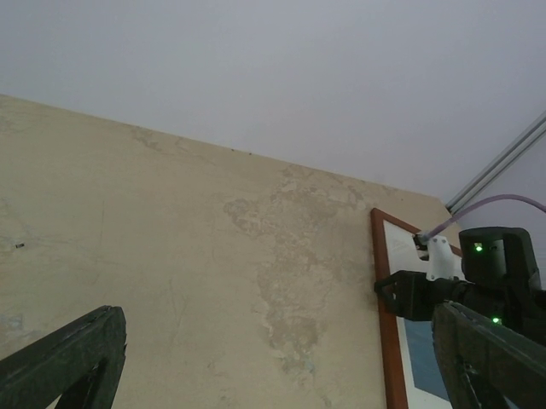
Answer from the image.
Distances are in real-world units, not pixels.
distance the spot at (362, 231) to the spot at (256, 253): 25.9 centimeters.
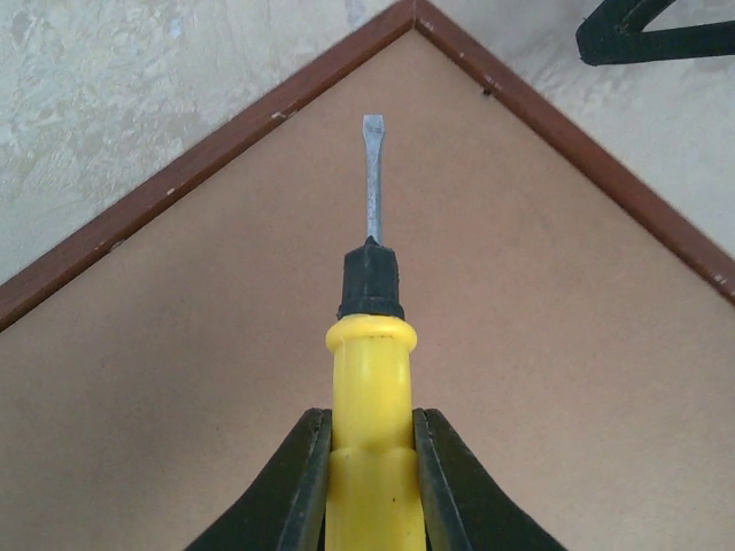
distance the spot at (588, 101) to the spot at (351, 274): 24.1 centimeters.
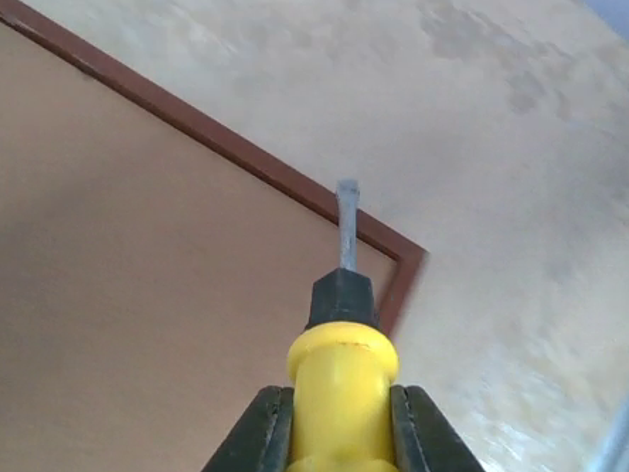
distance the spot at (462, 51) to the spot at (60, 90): 33.3 centimeters.
